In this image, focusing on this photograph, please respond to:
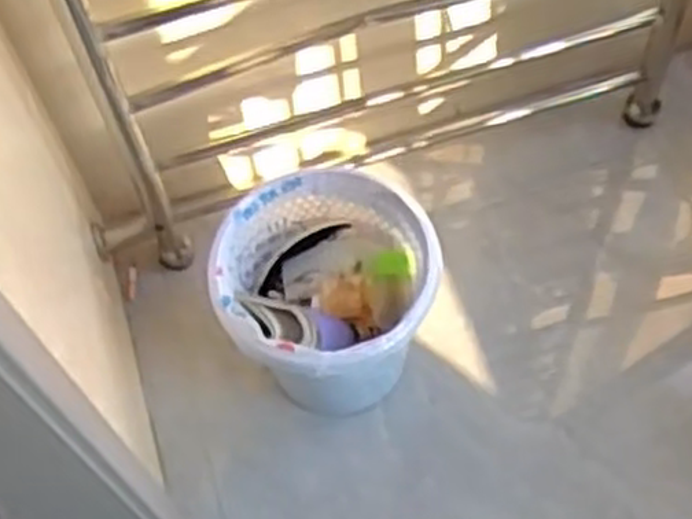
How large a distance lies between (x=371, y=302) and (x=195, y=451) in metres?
0.332

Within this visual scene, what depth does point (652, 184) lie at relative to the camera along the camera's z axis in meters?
1.985

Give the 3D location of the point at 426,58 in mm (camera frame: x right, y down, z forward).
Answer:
(114, -285, 1438)

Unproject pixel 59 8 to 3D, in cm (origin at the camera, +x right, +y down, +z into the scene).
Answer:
(-30.4, -26.5, 106.6)

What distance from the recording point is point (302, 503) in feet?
4.361

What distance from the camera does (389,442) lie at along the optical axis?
53.06 inches

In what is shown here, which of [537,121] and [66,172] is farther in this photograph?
[537,121]

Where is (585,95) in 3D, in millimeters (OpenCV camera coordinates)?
(349, -238, 1476)

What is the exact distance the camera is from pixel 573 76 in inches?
58.62

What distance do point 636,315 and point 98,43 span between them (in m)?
1.709

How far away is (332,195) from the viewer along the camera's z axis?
127.3 centimetres

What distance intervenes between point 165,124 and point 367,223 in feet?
1.062

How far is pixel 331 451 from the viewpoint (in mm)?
1354

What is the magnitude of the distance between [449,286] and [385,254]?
8.64 inches

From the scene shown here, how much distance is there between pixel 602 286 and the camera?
217.9 centimetres

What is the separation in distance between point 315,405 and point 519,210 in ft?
1.410

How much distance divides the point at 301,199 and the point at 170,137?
0.250 meters

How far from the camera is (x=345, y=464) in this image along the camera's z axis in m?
1.344

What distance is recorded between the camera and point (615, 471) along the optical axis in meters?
1.284
